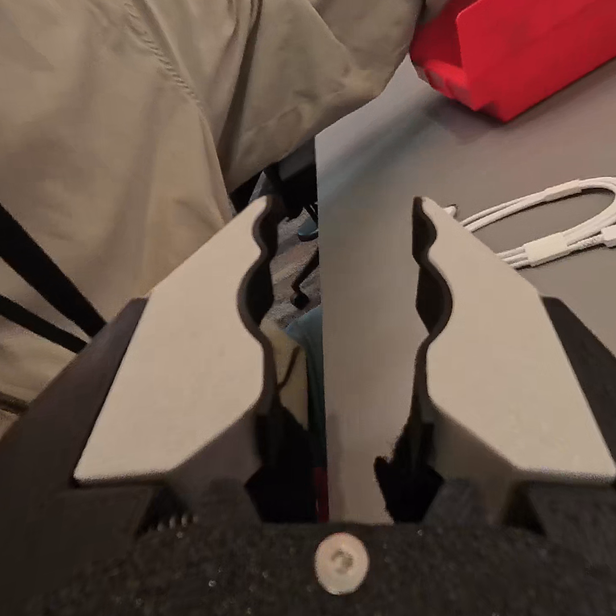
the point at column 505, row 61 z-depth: 33 centimeters
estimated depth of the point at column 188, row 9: 36 centimeters
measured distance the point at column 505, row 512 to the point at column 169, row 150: 33 centimeters
